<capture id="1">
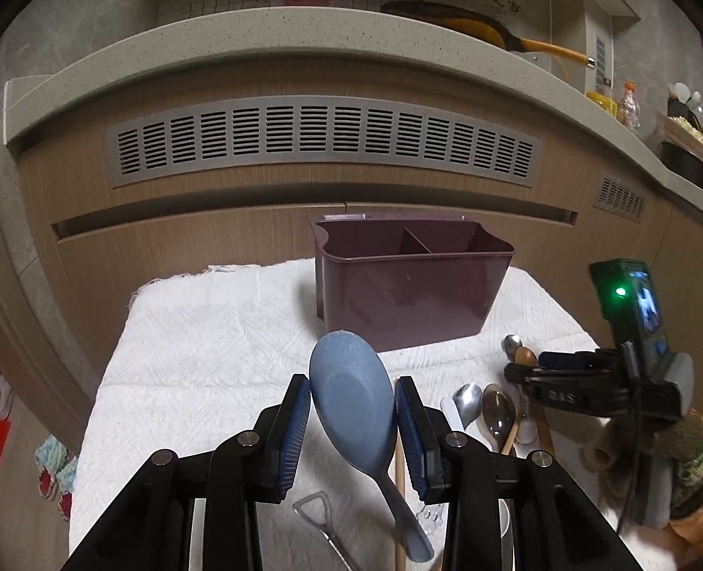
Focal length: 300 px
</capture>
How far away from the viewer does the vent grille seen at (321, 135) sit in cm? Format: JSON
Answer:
{"estimate_cm": 29.2}
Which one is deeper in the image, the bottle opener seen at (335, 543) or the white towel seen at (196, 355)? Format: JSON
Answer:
{"estimate": "white towel"}
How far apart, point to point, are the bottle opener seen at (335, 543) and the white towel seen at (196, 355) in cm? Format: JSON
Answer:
{"estimate_cm": 20.0}
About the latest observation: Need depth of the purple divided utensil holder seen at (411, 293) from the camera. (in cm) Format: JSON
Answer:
{"estimate_cm": 23.6}
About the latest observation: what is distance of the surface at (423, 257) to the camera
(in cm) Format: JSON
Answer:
{"estimate_cm": 21.8}
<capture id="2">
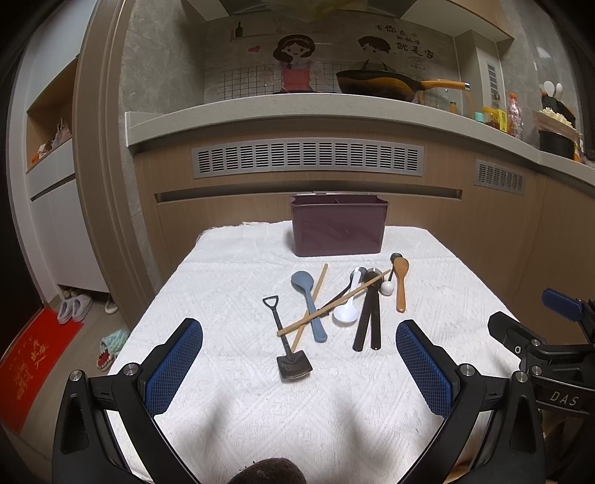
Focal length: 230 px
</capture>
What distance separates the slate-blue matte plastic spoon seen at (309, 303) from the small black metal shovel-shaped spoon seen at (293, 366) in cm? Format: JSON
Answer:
{"estimate_cm": 10.8}
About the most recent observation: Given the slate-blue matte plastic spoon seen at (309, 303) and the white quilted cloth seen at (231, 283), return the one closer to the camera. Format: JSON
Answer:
{"estimate": "slate-blue matte plastic spoon"}
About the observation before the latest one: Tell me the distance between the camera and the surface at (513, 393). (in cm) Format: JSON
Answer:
{"estimate_cm": 23.0}
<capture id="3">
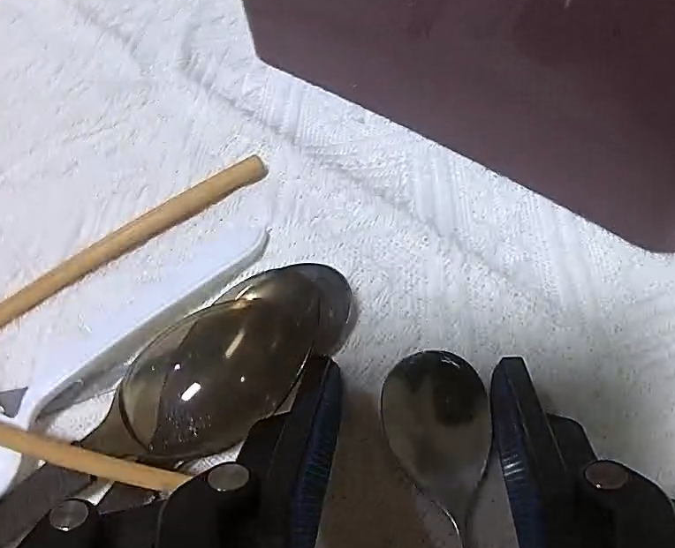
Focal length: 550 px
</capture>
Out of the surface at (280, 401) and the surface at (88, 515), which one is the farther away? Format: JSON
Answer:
{"estimate": "surface at (280, 401)"}
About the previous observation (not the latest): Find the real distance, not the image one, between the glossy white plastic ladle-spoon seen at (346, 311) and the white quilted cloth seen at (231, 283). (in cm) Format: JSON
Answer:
{"estimate_cm": 18.9}
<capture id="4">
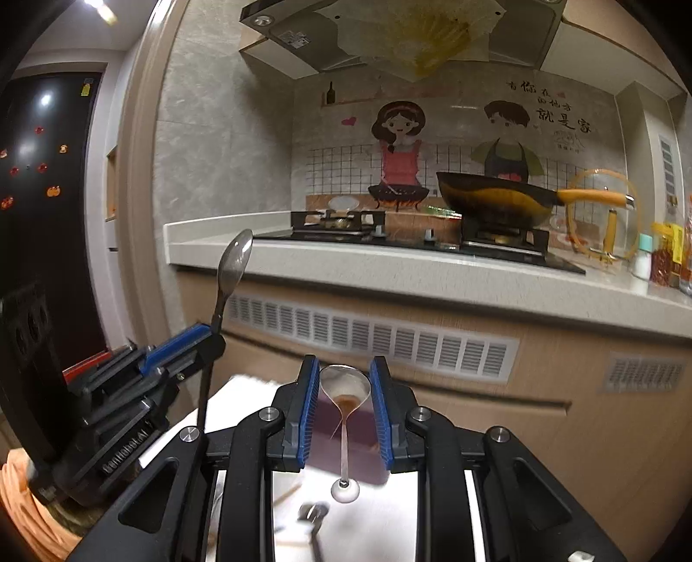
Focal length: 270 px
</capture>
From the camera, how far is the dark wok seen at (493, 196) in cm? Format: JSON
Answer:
{"estimate_cm": 43.3}
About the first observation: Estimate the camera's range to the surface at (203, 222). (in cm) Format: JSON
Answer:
{"estimate_cm": 31.9}
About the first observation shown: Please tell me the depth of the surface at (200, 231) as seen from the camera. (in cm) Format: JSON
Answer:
{"estimate_cm": 32.3}
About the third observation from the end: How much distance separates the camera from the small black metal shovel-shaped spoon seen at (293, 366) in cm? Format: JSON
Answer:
{"estimate_cm": 21.0}
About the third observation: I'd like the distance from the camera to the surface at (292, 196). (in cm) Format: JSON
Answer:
{"estimate_cm": 15.5}
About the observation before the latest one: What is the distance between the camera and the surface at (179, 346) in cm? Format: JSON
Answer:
{"estimate_cm": 12.0}
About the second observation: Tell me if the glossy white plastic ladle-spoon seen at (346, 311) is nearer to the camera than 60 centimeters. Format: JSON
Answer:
{"estimate": true}
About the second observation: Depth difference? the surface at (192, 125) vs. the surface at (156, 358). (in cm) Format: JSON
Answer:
{"estimate_cm": 36.5}
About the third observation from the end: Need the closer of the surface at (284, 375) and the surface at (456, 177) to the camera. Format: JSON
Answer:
{"estimate": "surface at (284, 375)"}
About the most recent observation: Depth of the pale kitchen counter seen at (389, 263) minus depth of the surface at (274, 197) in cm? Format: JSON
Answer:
{"estimate_cm": -59.7}
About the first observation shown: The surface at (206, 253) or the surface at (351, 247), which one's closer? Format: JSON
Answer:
{"estimate": "surface at (351, 247)"}
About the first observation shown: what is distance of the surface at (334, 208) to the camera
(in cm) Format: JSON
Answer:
{"estimate_cm": 34.7}
